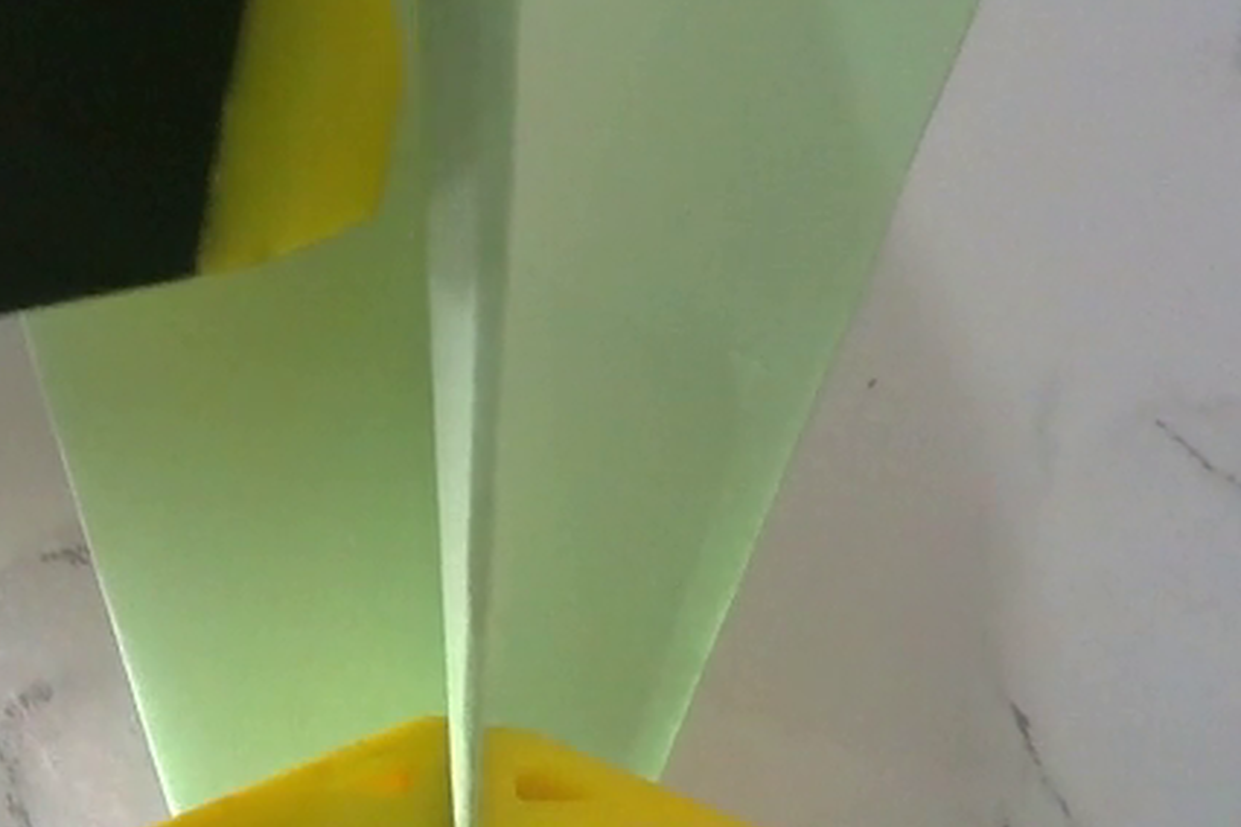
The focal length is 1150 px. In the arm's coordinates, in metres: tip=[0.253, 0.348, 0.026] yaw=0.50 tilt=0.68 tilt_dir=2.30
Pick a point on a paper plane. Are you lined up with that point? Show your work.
Paper plane: at (665, 216)
Where the gripper would land if it went straight down: (494, 761)
Error right in the picture ≈ 0.017 m
Error up in the picture ≈ 0.051 m
Picture right, in the arm's axes = (cos(yaw), sin(yaw)) = (cos(0.50), sin(0.50)) = (0.878, 0.479)
Picture up, in the arm's axes = (-sin(yaw), cos(yaw)) = (-0.479, 0.878)
Move = error right * picture right + error up * picture up = 0.017 * (0.878, 0.479) + 0.051 * (-0.479, 0.878) = (-0.010, 0.053) m
Goal = tip + move = (0.253, 0.348) + (-0.010, 0.053) = (0.243, 0.401) m
Distance to move = sqrt((-0.010)^2 + 0.053^2) = 0.054 m
Lined up (within 0.02 m)? 0.054 >= 0.02, so no
